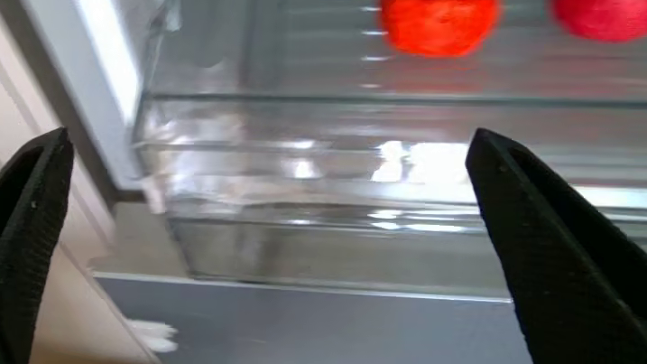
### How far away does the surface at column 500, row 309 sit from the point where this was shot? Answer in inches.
15.7 inches.

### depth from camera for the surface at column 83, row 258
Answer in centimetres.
55.5 centimetres.

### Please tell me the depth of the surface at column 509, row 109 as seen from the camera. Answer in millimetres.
381 millimetres.

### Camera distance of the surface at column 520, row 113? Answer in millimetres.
382 millimetres.

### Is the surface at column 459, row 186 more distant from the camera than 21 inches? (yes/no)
No.

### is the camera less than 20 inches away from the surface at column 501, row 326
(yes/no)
Yes.

